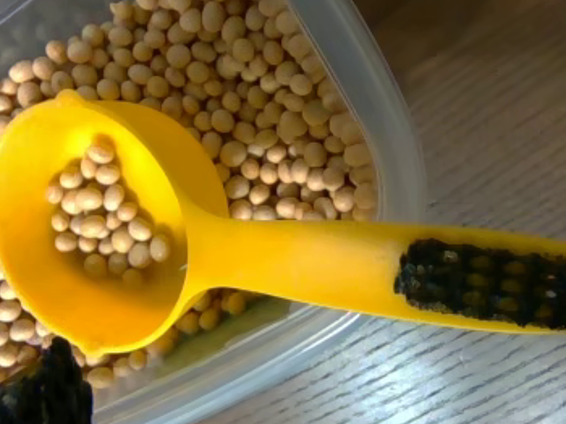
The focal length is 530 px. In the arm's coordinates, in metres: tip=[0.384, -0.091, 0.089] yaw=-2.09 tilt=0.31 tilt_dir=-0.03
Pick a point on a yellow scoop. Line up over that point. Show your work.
Yellow scoop: at (317, 262)
Where the gripper would land: (347, 318)
Error right in the image: about -0.006 m
Error up in the image: about 0.015 m
Image right, in the arm's axes = (cos(yaw), sin(yaw)) = (cos(-2.09), sin(-2.09)) = (-0.496, -0.868)
Image up, in the arm's axes = (-sin(yaw), cos(yaw)) = (0.868, -0.496)
Move = error right * image right + error up * image up = -0.006 * (-0.496, -0.868) + 0.015 * (0.868, -0.496) = (0.016, -0.002) m
Goal = tip + move = (0.384, -0.091) + (0.016, -0.002) = (0.400, -0.093) m
Distance to move = sqrt(0.016^2 + (-0.002)^2) = 0.016 m
Lined up to begin with (within 0.02 m)? 0.016 < 0.02, so yes
